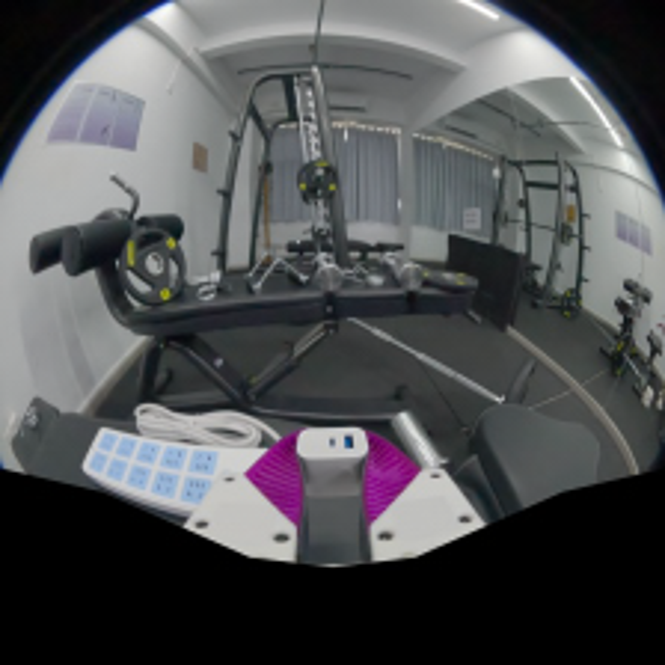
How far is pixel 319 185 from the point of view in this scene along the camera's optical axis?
1.678m

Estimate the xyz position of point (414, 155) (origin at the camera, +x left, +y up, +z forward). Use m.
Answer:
(-1.431, 3.095, 3.632)

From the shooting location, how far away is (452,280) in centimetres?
73.6

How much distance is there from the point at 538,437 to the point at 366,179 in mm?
4477

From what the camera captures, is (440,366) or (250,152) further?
(250,152)

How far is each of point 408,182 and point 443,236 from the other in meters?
1.236

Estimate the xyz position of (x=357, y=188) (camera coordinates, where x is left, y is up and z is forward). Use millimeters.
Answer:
(-419, 2409, 3895)

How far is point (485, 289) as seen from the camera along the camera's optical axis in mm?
2122

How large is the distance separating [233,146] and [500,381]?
254.8cm

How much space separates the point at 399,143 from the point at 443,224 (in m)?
1.707

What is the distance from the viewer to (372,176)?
381.0 cm

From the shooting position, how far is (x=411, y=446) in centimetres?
36.9

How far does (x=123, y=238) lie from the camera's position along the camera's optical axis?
1.751ft

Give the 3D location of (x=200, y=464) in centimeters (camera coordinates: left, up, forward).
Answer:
(15.9, -15.9, 25.1)

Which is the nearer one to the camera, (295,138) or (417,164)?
(295,138)

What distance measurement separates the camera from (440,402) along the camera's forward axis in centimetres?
116.6

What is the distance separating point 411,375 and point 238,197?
3649 millimetres

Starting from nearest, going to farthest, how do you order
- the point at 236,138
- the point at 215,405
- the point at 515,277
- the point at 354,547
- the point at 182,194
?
the point at 354,547
the point at 215,405
the point at 236,138
the point at 515,277
the point at 182,194

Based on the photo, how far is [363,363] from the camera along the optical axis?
1.489 metres

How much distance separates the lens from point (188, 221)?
2.199 meters

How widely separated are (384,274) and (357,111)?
3856mm

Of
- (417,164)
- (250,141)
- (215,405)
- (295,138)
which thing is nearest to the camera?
(215,405)

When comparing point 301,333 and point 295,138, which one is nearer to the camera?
point 301,333
